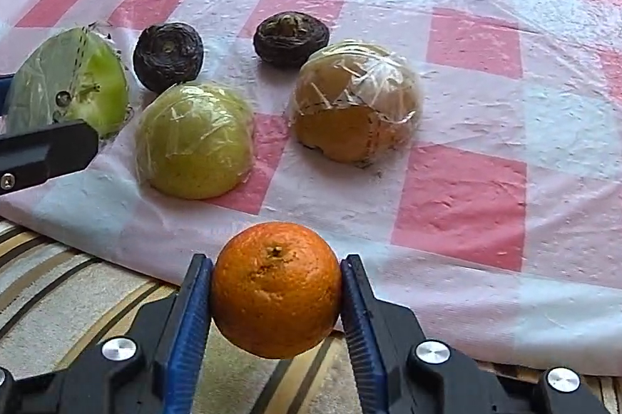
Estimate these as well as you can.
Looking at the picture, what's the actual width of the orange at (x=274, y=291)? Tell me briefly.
Approximately 0.033 m.
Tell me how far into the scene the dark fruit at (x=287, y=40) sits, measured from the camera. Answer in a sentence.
It's 0.224 m away.
